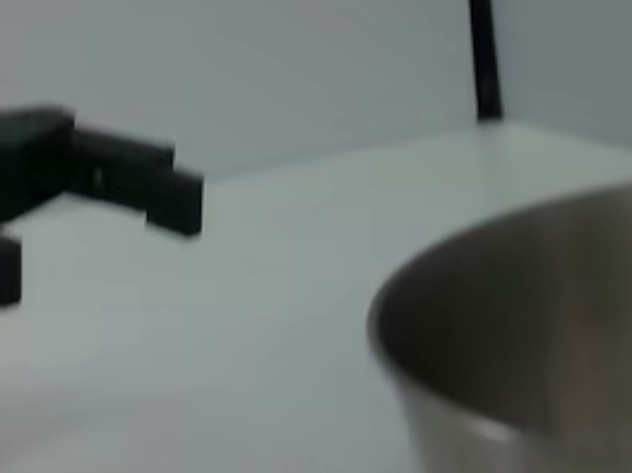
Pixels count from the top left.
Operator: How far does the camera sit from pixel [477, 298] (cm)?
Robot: about 42.9 cm
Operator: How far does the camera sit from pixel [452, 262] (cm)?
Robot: about 43.0 cm
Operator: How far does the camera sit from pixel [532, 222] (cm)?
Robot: about 45.0 cm
